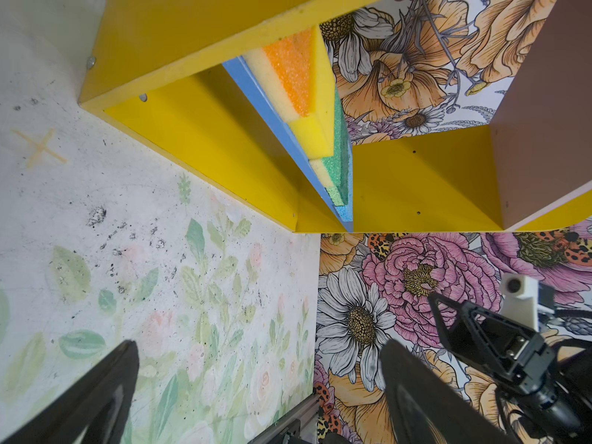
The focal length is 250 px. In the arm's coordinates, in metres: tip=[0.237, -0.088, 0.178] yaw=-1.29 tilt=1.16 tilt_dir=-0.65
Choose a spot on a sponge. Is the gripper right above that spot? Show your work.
Sponge: pixel (291, 67)
Where the gripper would land: (41, 307)
Offset right in the image ≈ 0.053 m
Offset up in the image ≈ 0.145 m
Image right, in the arm's axes = (cos(yaw), sin(yaw)) = (cos(-1.29), sin(-1.29)) = (0.277, -0.961)
Image up, in the arm's axes = (-sin(yaw), cos(yaw)) = (0.961, 0.277)
Move = offset right · image right + offset up · image up = 0.053 · (0.277, -0.961) + 0.145 · (0.961, 0.277) = (0.154, -0.011) m
Target = tip + move = (0.237, -0.088) + (0.154, -0.011) = (0.391, -0.099) m
Distance to move = √(0.154² + (-0.011)²) = 0.154 m
Lined up (within 0.02 m)? 0.154 ≥ 0.02, so no
